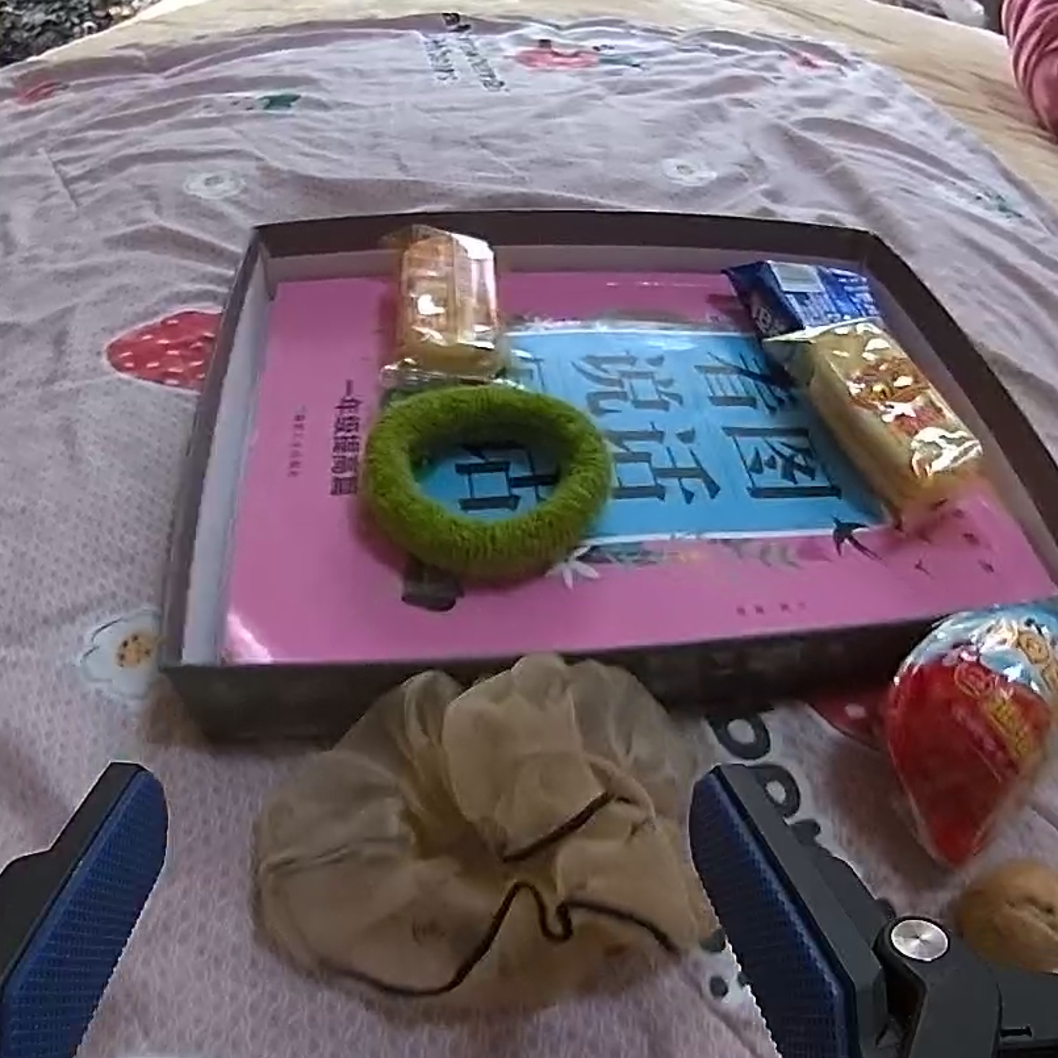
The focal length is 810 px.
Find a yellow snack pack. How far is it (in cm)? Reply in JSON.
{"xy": [889, 427], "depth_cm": 25.2}
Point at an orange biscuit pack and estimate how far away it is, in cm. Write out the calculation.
Position in the image: (444, 302)
Edges: (394, 311), (497, 302)
Apparent size = √((497 - 394)² + (311 - 302)²) = 103 px
True size ≈ 3.9 cm
Depth = focal length × true size / apparent size = 810 × 3.9 / 103 = 30.7 cm
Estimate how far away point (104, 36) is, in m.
0.813
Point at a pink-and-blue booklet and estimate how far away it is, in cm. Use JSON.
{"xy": [657, 563], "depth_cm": 24.8}
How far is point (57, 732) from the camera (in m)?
0.210
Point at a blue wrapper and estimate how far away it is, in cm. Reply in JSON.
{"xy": [803, 296], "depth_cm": 30.7}
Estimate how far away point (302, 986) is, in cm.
16.8
